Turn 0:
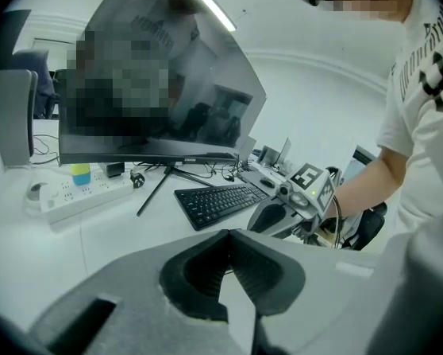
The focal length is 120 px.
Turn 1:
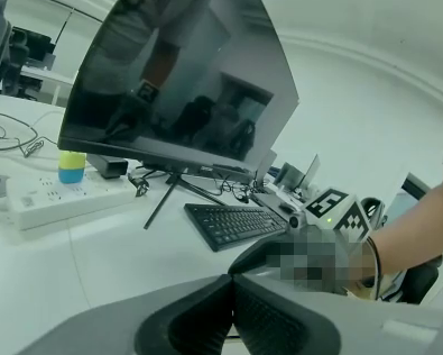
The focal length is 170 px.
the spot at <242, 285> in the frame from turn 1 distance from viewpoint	8.6 cm.
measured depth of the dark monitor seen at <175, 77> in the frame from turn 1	23.9 cm.
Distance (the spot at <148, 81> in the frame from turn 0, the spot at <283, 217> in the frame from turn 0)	34.8 cm.
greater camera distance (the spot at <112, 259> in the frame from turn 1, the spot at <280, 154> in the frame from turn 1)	The spot at <280, 154> in the frame from turn 1.
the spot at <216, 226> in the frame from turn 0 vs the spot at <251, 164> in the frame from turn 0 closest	The spot at <216, 226> in the frame from turn 0.
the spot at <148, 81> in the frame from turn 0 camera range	15.8 cm.
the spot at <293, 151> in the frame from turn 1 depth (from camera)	237.8 cm.
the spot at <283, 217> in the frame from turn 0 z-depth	20.1 cm.
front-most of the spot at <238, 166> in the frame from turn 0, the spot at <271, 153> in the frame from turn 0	The spot at <238, 166> in the frame from turn 0.
